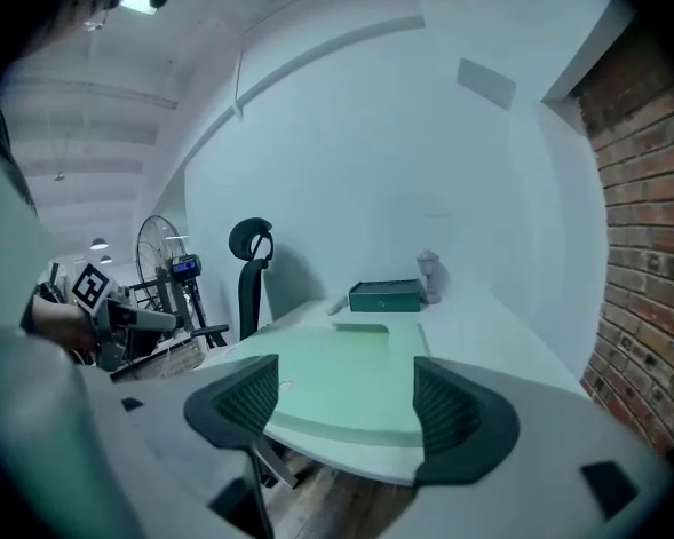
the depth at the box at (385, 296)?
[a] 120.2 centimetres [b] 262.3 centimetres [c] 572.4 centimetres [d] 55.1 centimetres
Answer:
[d]
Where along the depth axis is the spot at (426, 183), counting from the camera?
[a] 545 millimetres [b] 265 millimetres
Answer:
[a]
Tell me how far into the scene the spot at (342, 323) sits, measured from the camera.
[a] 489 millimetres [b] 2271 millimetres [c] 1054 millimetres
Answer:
[a]
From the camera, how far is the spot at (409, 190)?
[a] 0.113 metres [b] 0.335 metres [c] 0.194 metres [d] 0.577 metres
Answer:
[d]
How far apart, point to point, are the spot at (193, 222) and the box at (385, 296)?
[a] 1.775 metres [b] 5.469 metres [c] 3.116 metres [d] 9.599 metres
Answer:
[a]
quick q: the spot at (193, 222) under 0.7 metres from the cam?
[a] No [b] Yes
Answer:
[a]
